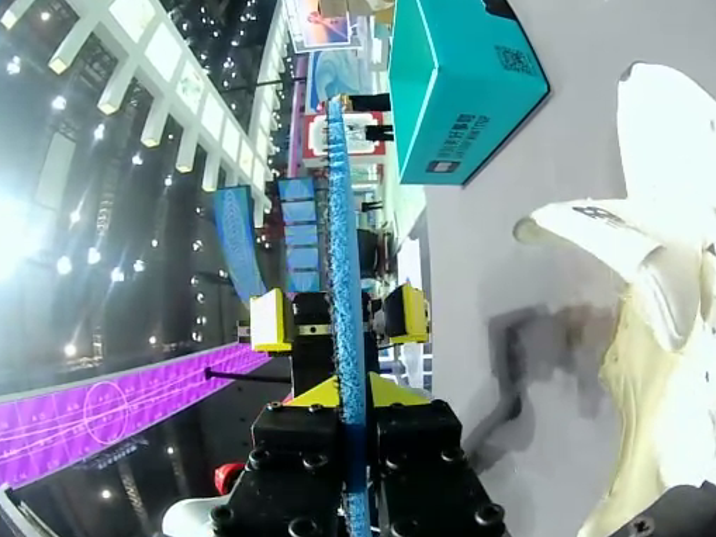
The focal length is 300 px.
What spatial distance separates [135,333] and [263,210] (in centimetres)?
461.6

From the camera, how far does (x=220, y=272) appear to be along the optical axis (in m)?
7.608

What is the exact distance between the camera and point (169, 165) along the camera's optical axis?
18.005 feet

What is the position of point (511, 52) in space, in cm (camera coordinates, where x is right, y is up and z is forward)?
(17.7, 24.8, 24.2)

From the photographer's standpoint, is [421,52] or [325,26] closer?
[421,52]

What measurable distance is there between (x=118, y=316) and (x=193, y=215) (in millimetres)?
3185

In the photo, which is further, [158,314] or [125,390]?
[158,314]

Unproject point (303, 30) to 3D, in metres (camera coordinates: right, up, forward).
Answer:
(-1.323, 5.778, 5.436)

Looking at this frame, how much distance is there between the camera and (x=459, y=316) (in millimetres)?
671

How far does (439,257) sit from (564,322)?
22.75 inches

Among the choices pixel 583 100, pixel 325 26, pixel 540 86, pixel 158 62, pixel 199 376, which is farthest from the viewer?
pixel 199 376

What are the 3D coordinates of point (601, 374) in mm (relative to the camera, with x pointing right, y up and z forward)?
(232, -102, 200)

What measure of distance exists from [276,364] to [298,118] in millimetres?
6842

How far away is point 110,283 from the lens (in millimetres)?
4089

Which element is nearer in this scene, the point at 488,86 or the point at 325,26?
the point at 488,86

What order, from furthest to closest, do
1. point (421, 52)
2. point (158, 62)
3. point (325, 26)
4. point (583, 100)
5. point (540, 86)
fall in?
point (325, 26), point (158, 62), point (421, 52), point (540, 86), point (583, 100)

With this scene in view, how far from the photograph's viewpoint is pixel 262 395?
698.5 cm

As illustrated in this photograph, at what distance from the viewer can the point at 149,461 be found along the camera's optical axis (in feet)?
13.545

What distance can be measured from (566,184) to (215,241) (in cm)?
828.6

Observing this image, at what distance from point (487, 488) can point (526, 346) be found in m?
0.312

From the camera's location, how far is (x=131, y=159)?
436.3 centimetres

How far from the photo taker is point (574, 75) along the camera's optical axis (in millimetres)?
194

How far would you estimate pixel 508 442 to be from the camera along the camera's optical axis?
37.1cm
